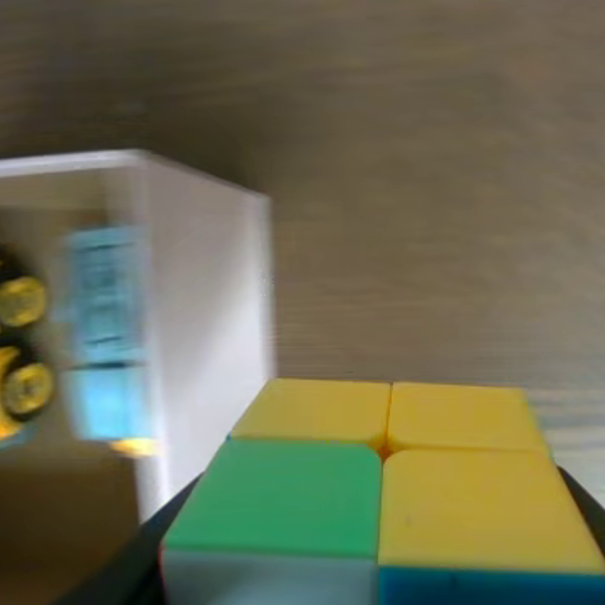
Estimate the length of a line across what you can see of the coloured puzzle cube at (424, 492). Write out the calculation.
Actual span ~ 4.9 cm
Opposite edges: (194, 492), (567, 492)
Span in pixels = 567 - 194 = 373 px
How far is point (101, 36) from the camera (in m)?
0.267
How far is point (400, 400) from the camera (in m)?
0.094
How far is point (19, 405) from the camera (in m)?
0.262
